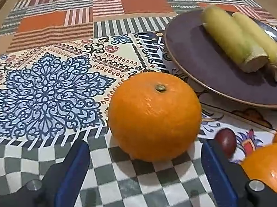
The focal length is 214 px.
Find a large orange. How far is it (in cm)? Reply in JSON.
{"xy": [154, 116], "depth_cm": 12.8}
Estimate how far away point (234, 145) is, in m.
0.155
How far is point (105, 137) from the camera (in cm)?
17.2
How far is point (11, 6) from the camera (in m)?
0.767
